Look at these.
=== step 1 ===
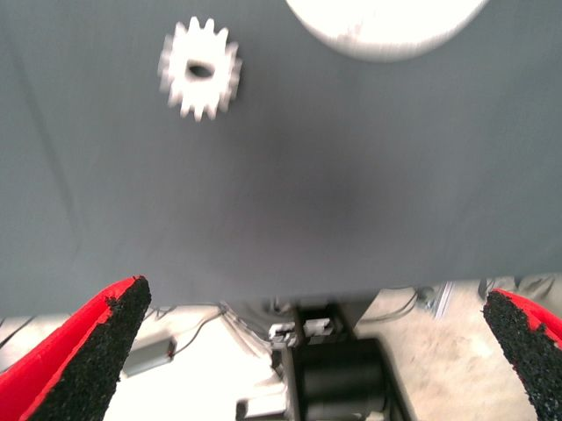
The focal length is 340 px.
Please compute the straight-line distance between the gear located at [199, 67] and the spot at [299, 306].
around 68.0 cm
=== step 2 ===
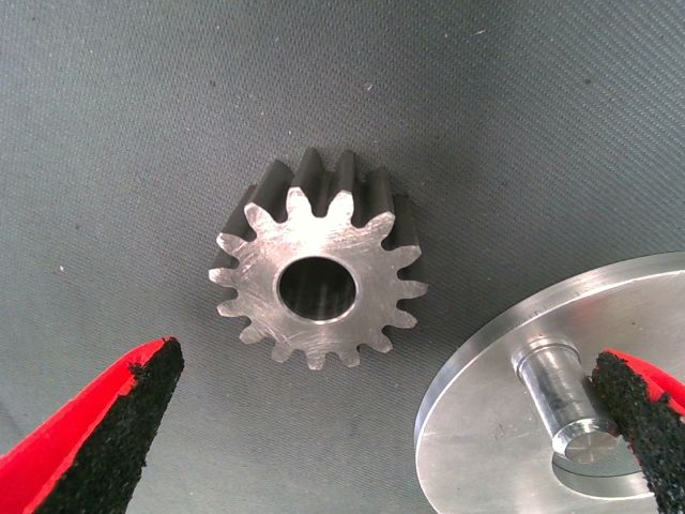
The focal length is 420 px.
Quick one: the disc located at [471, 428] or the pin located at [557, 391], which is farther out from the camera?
the disc
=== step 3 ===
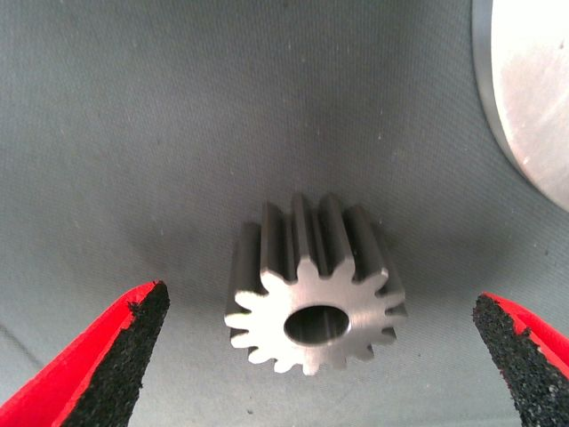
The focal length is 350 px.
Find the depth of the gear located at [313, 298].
around 7.3 cm
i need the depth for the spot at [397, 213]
around 9.3 cm
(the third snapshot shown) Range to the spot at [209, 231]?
around 9.3 cm
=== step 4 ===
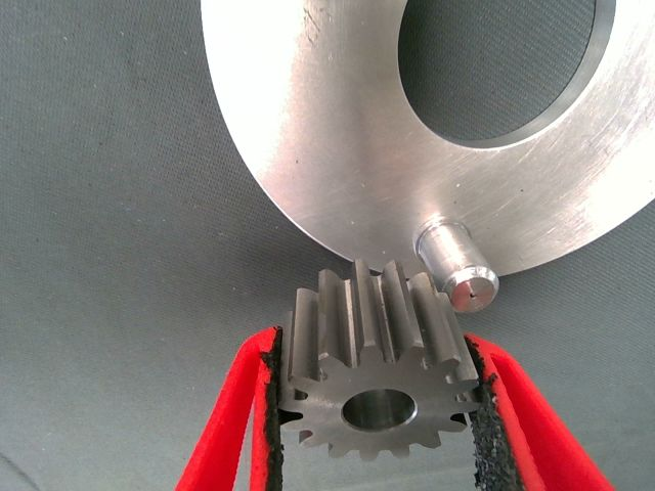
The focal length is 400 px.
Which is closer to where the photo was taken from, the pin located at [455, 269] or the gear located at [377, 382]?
the gear
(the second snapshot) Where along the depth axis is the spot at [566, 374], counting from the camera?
around 9.9 cm
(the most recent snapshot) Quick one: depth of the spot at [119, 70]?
around 9.4 cm
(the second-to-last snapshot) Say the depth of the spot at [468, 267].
around 10.7 cm
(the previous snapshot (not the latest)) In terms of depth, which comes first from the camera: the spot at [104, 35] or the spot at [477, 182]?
the spot at [104, 35]
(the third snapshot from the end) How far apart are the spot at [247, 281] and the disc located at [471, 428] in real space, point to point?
around 8.6 cm
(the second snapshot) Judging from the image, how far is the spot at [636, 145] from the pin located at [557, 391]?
around 5.7 cm
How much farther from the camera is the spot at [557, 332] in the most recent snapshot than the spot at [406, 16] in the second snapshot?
7.5 cm
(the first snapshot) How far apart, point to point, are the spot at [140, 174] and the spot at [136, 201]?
around 1.9 cm
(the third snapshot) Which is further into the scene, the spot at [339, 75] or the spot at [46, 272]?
the spot at [46, 272]
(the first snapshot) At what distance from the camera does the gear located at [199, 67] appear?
around 18.3 cm
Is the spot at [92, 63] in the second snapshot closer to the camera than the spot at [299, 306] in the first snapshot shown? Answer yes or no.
yes
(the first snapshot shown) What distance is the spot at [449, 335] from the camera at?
around 146.0 cm
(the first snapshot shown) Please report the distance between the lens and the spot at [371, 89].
around 21.3 cm
